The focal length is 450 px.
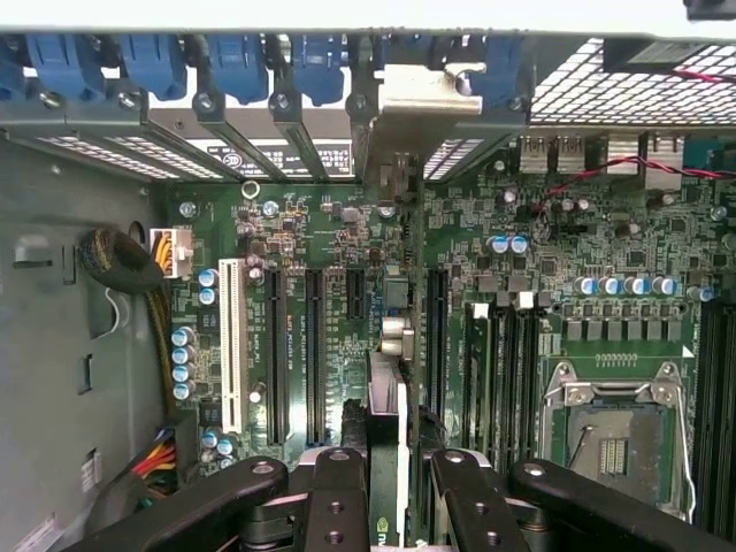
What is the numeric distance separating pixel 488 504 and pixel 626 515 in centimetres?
2.5

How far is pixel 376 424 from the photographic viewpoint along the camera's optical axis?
126mm

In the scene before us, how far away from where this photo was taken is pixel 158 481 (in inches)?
8.21

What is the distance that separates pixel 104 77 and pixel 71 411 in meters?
0.120

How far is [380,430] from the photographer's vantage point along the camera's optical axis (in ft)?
0.412

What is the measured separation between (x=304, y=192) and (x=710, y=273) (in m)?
0.214

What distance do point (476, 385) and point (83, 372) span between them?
6.97 inches

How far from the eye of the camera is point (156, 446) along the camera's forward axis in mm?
205

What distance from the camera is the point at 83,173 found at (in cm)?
17.0

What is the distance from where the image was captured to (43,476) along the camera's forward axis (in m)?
0.150

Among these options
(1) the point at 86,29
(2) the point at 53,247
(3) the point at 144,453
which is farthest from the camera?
(3) the point at 144,453

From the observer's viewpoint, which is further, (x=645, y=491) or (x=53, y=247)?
(x=645, y=491)

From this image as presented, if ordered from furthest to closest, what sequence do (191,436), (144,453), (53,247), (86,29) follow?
(191,436), (144,453), (53,247), (86,29)

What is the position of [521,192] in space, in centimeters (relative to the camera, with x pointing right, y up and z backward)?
(7.8, 4.5, -22.8)

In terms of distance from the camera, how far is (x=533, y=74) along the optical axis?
0.118 metres

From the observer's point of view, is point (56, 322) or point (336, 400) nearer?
point (56, 322)

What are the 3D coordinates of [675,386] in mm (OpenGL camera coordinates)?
(160, -55, -233)

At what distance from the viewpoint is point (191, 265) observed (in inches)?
8.97

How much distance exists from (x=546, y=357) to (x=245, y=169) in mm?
175

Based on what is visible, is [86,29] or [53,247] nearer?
[86,29]

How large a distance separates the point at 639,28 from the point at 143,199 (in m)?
0.207

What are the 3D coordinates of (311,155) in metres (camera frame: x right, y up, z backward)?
(-0.021, 0.047, -0.169)

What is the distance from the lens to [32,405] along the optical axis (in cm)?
14.6
